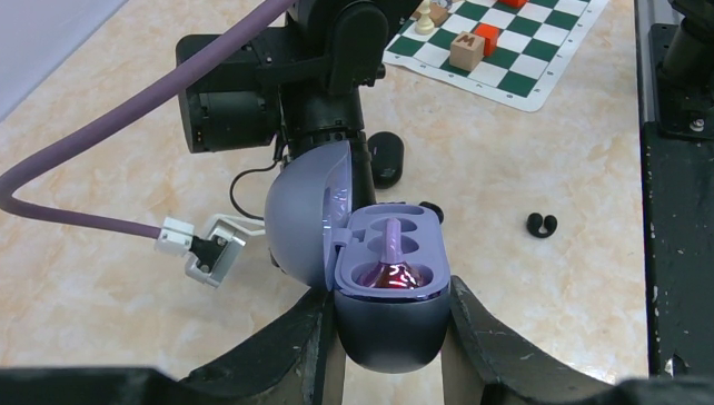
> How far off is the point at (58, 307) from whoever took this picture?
Approx. 16.8 inches
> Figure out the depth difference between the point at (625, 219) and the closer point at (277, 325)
Approx. 12.7 inches
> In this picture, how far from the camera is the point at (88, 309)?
Approx. 16.6 inches
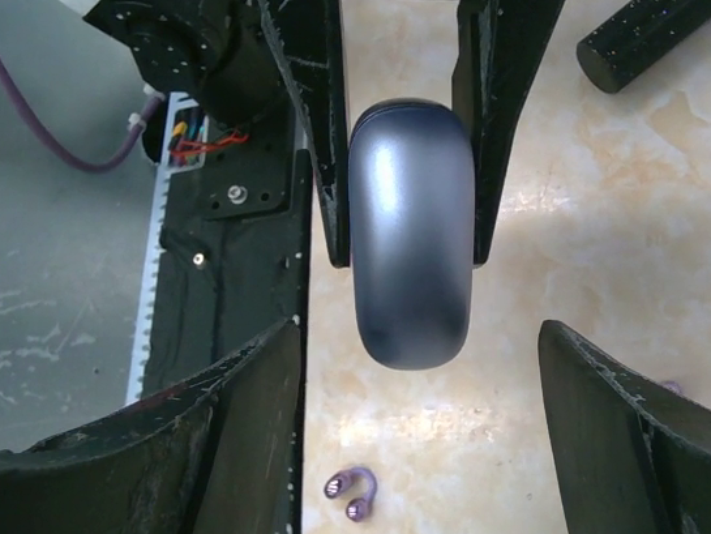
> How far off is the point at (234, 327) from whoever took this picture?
Approx. 15.6 inches
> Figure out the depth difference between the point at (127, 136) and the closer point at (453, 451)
Approx. 6.0 inches
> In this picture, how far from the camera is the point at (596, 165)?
Approx. 13.0 inches
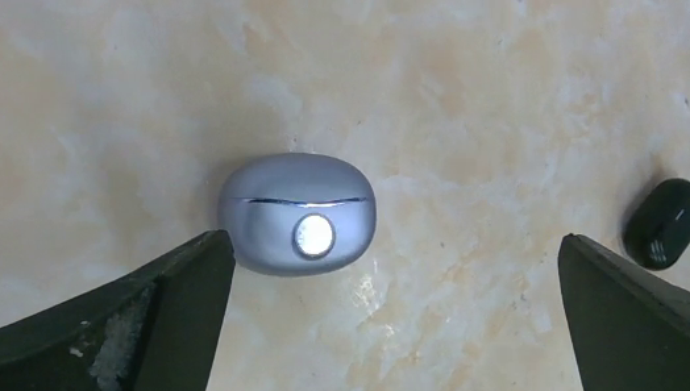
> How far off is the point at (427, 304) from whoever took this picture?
Approx. 10.8 inches
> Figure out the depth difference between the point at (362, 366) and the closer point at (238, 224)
Approx. 2.0 inches
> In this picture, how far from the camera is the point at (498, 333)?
Approx. 11.6 inches
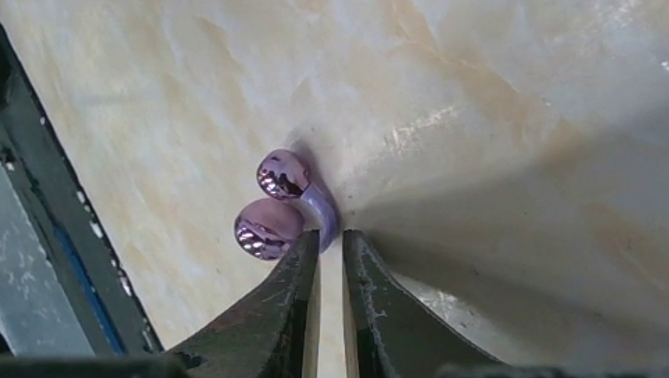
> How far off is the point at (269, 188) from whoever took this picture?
Approx. 6.1 inches
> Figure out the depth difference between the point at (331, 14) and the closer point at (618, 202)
Approx. 1.3 inches
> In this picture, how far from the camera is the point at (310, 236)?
Approx. 5.4 inches
